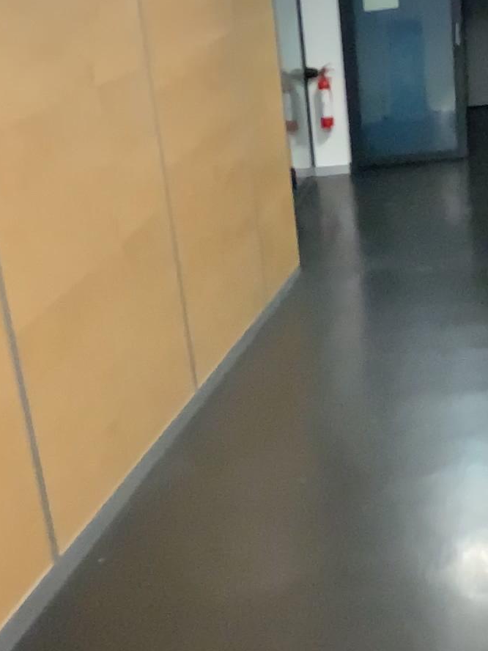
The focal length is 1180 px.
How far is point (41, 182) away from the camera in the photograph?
3276mm

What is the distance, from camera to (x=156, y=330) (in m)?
4.31

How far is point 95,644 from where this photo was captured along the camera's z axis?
2840 mm

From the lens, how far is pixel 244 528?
11.4 feet

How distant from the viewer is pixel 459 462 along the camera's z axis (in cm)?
378

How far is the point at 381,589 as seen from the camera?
9.74ft

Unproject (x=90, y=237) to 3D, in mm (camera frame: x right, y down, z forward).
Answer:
(-470, -267, 3650)

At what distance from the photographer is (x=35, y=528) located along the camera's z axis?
3116mm

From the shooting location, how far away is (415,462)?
12.5 feet

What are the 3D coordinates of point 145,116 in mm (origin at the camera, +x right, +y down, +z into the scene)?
(-352, -744, 4284)

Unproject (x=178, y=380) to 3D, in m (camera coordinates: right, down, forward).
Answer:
(-0.26, 0.22, 4.60)

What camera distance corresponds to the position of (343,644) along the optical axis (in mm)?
2711
